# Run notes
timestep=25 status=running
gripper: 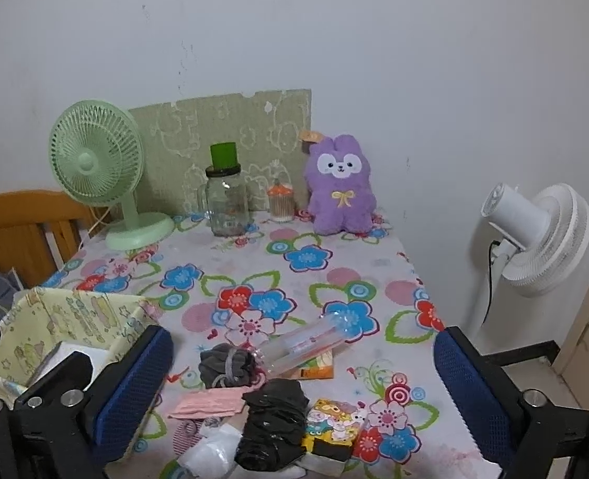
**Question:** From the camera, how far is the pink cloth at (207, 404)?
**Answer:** 26.8 cm

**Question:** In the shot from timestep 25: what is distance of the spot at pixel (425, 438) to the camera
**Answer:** 24.3 cm

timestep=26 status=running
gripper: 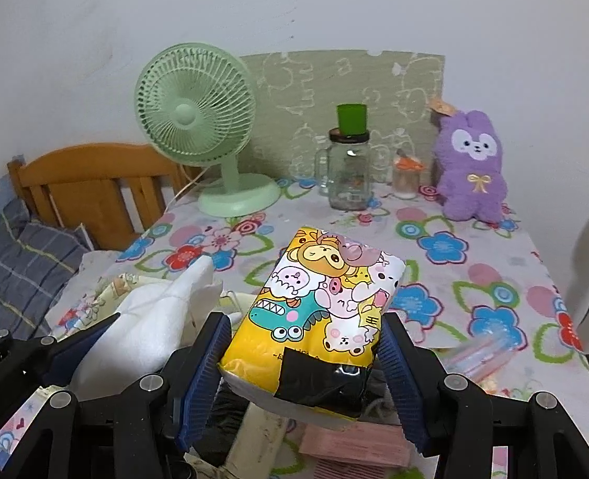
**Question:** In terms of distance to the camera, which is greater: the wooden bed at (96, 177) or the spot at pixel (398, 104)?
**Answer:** the wooden bed at (96, 177)

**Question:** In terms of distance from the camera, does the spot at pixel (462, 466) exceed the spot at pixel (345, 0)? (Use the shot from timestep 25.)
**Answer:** nope

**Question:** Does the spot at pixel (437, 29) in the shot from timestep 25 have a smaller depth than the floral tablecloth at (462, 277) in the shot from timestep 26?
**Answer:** nope

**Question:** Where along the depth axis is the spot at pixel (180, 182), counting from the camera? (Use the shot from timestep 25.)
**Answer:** 75.4 cm

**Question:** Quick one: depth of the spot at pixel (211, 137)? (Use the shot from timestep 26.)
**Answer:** 47.8 cm

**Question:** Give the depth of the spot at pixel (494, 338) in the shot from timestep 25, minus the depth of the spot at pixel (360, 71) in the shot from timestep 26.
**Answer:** 42.2 cm

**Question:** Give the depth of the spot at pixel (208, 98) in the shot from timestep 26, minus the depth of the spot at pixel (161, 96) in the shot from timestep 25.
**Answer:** -22.1 cm

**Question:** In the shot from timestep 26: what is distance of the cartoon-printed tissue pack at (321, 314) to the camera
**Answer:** 11.3 cm

